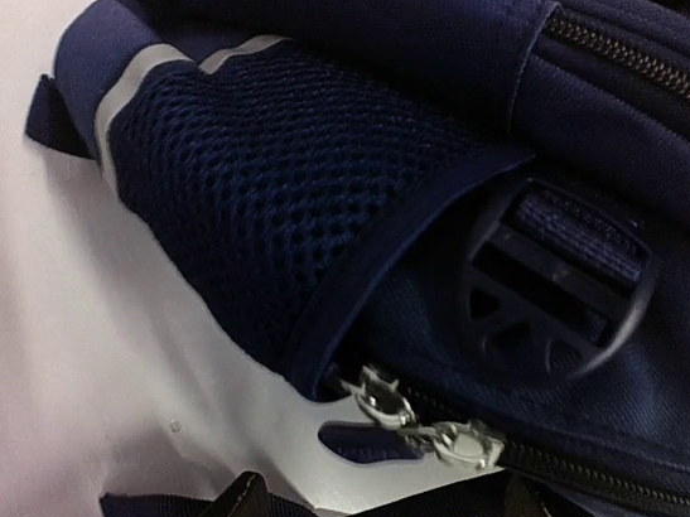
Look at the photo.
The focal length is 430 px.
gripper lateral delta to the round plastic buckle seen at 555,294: right 2.8 centimeters
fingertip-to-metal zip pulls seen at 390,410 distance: 3.0 centimeters
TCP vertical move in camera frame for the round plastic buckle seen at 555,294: up
